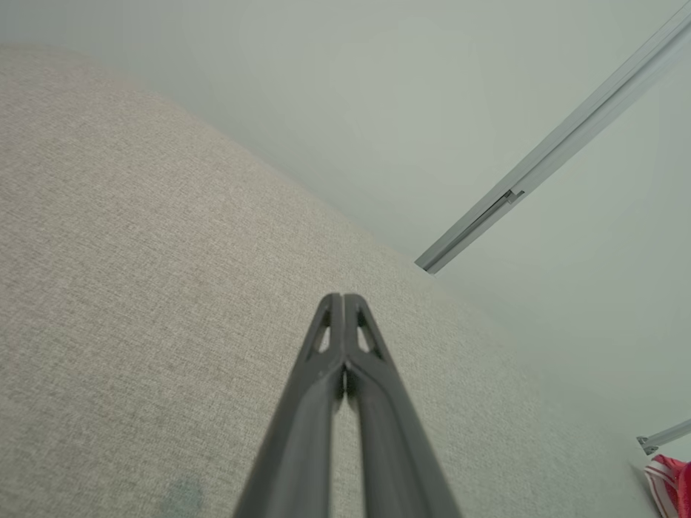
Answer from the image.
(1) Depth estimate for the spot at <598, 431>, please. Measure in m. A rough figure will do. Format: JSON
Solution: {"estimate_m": 0.48}
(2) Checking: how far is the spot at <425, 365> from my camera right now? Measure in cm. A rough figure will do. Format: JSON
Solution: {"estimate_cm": 33}
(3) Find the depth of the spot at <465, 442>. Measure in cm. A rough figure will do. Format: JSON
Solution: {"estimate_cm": 29}
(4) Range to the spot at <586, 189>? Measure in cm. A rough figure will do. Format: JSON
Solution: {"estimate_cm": 73}
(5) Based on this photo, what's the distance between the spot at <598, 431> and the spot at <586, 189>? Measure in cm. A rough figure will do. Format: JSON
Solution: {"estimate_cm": 48}
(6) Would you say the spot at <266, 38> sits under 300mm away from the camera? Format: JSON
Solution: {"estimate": false}
